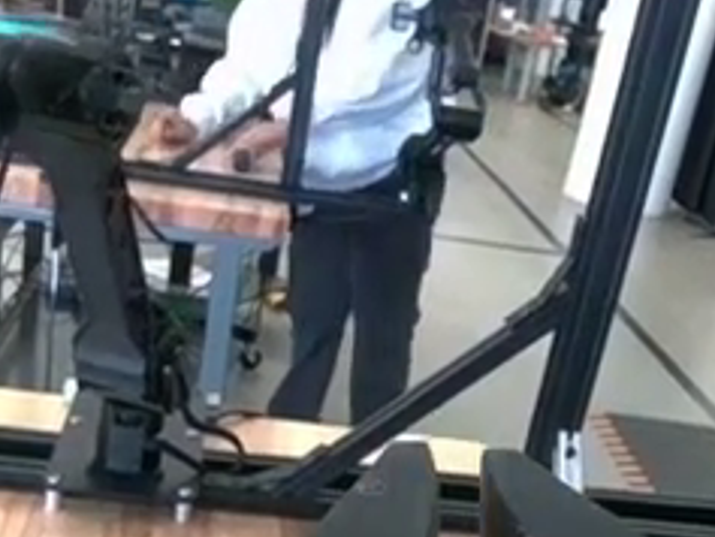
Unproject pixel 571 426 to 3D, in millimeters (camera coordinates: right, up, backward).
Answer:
(182, -135, -824)

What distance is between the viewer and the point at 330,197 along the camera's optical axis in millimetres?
1927

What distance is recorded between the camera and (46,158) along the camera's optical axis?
0.621 meters

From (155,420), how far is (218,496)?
3.29 inches

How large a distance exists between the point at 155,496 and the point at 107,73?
0.381 m

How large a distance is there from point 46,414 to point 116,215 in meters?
0.331

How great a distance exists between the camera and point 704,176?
16.398 ft

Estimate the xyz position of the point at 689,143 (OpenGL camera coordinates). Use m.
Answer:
(1.700, 0.635, -5.039)

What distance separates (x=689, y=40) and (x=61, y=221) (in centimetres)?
47.4

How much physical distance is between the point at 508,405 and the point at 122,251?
258.8cm

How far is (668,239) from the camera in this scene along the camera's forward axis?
510.2cm

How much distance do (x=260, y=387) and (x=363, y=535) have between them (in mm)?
2934

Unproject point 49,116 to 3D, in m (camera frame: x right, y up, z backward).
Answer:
(-0.172, 0.084, -0.553)

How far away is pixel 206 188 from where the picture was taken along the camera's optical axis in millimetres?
1857

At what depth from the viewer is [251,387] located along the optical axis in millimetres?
2968

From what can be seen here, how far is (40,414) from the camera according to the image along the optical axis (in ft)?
3.028

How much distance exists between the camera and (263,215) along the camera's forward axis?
5.912 ft

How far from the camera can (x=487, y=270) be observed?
4394 millimetres
